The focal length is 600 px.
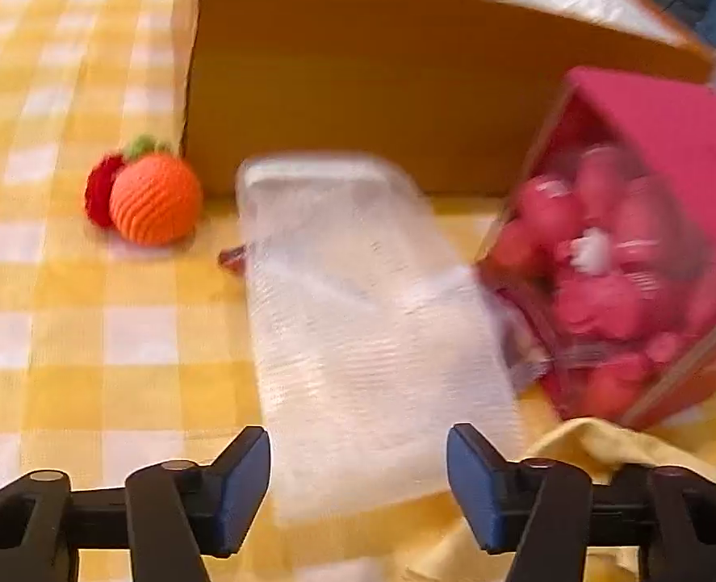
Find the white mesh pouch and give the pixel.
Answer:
(364, 313)

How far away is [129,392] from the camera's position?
0.214 meters

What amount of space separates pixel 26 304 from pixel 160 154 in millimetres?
87

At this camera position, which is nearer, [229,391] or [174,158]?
[229,391]

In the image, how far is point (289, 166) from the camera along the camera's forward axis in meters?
0.256

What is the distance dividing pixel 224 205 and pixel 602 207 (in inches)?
6.85

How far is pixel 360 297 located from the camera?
0.712 feet

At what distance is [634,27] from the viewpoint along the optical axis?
0.350 metres

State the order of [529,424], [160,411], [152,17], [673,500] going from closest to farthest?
[673,500]
[160,411]
[529,424]
[152,17]

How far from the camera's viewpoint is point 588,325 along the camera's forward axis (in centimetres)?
23.5

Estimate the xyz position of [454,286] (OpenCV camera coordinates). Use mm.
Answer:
(37, -2, 230)

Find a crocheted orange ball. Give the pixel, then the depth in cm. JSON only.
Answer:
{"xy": [156, 199], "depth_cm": 23.9}

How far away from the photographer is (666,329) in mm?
203

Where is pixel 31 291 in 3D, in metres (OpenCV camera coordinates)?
(-0.139, 0.000, 0.231)

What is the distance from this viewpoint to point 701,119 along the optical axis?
22.5 centimetres

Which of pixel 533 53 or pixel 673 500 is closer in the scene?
pixel 673 500

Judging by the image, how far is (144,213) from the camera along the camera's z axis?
239mm

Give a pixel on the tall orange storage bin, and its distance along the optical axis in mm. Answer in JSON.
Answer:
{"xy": [396, 78], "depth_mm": 254}

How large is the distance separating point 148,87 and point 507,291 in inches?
9.46

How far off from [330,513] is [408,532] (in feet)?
0.143
